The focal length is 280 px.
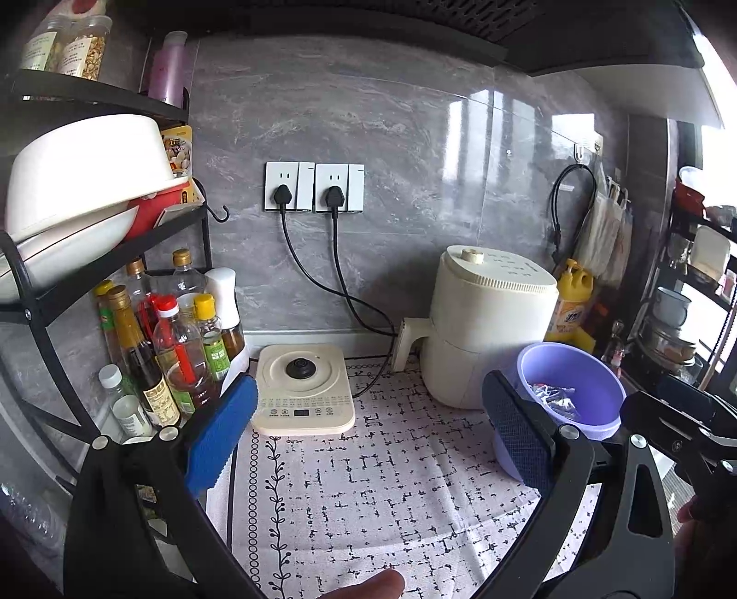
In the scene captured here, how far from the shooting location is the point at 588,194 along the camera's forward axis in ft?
1.895

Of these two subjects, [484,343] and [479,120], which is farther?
[479,120]

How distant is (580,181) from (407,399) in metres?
0.711

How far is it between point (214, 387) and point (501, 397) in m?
0.455

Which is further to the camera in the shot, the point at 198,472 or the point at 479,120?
the point at 479,120

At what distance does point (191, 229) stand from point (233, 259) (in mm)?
104

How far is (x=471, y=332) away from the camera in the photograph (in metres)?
0.407

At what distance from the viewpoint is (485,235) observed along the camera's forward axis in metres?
0.578

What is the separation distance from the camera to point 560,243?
62.3cm

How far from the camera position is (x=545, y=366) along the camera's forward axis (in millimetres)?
394

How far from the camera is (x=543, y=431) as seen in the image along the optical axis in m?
0.068

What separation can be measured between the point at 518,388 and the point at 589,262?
52.9 cm

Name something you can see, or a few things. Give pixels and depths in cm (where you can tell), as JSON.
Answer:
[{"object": "shelf rack", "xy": [106, 258]}, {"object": "bottles", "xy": [174, 340], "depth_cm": 32.9}]

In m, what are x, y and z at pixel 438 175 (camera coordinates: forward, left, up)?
(0.504, -0.136, 0.232)

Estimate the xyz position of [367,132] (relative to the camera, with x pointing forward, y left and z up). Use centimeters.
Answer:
(44.7, 0.0, 29.1)

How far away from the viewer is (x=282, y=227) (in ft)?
1.613

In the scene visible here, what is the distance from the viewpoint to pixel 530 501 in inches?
11.24
